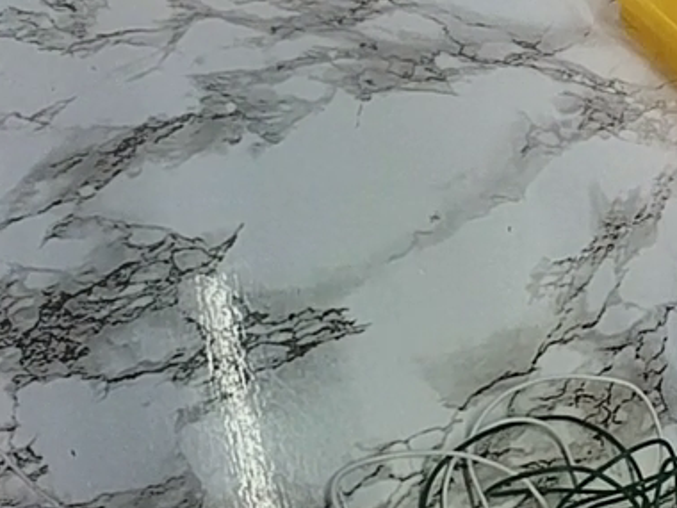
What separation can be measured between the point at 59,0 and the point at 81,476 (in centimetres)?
20.1

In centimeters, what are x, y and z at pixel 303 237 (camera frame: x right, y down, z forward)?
(-1.3, -0.6, 22.4)

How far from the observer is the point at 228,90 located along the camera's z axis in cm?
24.1

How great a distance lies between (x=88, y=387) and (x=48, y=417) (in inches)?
0.68

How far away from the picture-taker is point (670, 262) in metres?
0.26

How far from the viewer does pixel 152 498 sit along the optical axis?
17.9 cm

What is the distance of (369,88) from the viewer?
0.26 metres

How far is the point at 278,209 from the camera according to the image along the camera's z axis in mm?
226

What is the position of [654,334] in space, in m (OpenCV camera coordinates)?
(0.142, 0.036, 0.243)

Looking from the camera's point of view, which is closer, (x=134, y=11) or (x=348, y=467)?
(x=348, y=467)

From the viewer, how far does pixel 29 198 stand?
0.21m

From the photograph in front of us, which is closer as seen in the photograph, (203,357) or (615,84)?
(203,357)

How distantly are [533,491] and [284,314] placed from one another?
0.372ft

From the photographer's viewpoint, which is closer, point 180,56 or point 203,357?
point 203,357

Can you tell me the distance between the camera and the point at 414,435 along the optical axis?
20.5 centimetres

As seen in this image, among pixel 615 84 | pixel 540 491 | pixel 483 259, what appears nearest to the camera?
pixel 540 491

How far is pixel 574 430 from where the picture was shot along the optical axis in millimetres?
217

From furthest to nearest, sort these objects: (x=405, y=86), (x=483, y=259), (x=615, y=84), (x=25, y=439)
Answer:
1. (x=615, y=84)
2. (x=405, y=86)
3. (x=483, y=259)
4. (x=25, y=439)

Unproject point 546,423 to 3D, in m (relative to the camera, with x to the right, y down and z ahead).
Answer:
(0.079, 0.065, 0.214)

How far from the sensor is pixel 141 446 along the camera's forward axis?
7.25 inches

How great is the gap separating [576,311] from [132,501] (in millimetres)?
187

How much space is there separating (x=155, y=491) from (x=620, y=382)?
0.19m

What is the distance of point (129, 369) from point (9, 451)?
0.167ft
